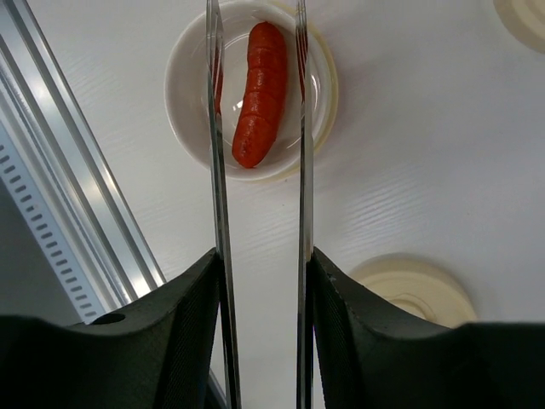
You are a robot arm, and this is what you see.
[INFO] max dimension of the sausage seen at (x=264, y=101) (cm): 9.0
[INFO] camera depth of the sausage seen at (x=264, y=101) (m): 0.216
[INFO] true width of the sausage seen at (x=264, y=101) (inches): 1.1
